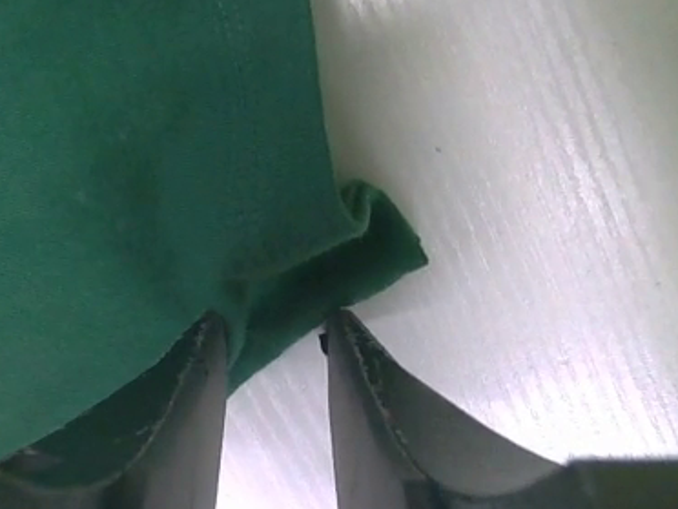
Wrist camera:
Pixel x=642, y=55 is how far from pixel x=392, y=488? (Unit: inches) 3.7 inches
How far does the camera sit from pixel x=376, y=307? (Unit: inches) 5.9 inches
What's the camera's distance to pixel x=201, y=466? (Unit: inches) 3.9 inches
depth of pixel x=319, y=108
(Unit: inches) 5.3 inches
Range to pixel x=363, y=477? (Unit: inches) 3.4 inches
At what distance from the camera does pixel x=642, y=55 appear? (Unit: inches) 4.9 inches
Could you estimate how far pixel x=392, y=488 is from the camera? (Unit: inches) 2.5 inches
